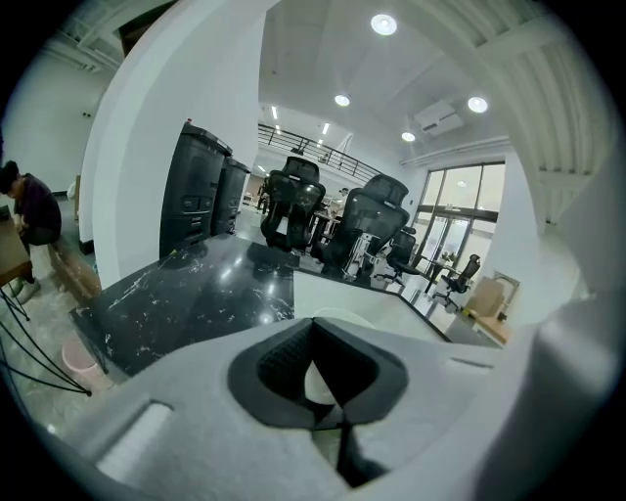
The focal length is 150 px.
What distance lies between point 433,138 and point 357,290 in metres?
6.999

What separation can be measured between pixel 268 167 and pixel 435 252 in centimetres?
706.1

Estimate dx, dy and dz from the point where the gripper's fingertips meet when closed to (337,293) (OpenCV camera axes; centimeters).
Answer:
(6.3, 7.4, 29.8)

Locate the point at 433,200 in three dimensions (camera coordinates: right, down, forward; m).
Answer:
(4.855, -1.950, 4.805)

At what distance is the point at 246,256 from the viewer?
383 millimetres

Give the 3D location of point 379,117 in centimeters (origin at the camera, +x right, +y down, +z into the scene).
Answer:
(245.2, -486.0, 413.8)

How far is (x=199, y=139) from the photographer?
0.634 metres

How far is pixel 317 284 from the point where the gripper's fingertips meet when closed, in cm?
30.6

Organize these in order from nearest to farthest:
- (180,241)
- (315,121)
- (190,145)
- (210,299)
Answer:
1. (210,299)
2. (190,145)
3. (180,241)
4. (315,121)

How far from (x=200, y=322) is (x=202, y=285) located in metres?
0.084

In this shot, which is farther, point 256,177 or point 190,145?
point 256,177

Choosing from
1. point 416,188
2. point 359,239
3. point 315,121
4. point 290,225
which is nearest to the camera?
point 359,239

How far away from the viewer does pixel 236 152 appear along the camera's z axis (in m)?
2.241

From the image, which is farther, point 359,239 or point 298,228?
point 298,228

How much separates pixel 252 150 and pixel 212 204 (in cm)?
278.6

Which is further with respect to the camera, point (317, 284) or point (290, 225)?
point (290, 225)

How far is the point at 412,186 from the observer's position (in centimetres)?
545.4

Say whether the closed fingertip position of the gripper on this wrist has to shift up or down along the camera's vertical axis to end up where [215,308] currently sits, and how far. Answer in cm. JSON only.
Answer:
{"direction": "down", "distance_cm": 3.4}

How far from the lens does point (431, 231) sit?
4703 mm

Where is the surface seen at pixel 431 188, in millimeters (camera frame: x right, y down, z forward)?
(4987, -2530, 4958)

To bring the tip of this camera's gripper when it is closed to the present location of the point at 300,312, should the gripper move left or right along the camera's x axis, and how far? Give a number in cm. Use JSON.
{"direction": "left", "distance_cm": 3.1}

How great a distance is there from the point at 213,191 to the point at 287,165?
63.5cm

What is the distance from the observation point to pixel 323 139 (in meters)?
5.319

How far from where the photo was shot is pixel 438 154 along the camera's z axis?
3892mm

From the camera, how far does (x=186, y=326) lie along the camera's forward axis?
0.133 m

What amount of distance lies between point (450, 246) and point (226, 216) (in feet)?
20.000

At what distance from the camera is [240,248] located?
16.52 inches
